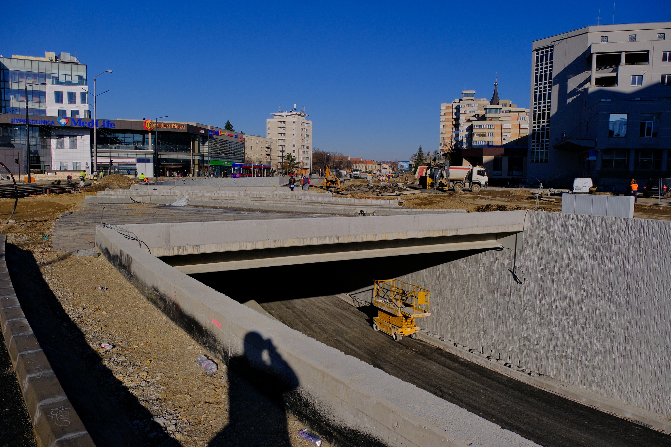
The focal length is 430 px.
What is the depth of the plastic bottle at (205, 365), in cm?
472.7
